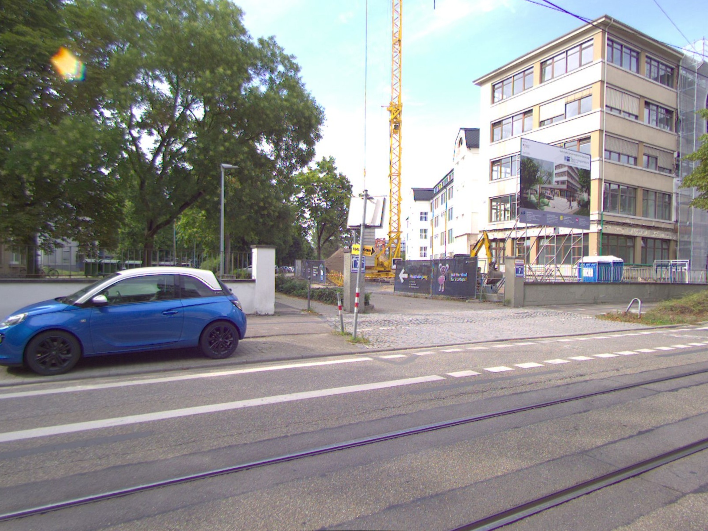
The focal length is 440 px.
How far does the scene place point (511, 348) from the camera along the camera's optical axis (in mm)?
8252

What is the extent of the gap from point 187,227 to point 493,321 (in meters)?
30.6

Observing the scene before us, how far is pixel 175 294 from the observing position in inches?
279

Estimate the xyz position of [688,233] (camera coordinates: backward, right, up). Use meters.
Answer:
(-39.88, 30.72, 2.83)

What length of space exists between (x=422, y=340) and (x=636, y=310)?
403 inches

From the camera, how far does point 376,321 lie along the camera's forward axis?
37.3 feet

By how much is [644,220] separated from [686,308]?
26.9 m

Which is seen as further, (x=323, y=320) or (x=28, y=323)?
(x=323, y=320)

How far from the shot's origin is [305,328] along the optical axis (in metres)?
10.2

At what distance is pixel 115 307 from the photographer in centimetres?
658

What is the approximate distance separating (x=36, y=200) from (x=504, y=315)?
17.5m

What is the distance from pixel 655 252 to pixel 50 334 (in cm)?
4954

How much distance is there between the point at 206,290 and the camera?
7379mm

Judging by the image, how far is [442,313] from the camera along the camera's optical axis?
46.0 ft

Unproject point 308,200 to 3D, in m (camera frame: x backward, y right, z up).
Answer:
(-46.05, -4.86, 6.55)

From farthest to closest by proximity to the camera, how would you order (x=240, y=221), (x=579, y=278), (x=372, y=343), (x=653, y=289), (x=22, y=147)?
(x=240, y=221), (x=653, y=289), (x=579, y=278), (x=22, y=147), (x=372, y=343)

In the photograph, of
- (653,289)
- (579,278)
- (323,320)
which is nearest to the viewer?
(323,320)

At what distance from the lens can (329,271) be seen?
1721 inches

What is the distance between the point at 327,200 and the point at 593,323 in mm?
30646

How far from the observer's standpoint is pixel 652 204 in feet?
140

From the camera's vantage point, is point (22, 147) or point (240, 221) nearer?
point (22, 147)

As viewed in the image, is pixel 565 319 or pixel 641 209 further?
pixel 641 209

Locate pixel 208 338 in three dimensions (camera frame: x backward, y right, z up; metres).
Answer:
(-7.39, -2.47, -1.18)
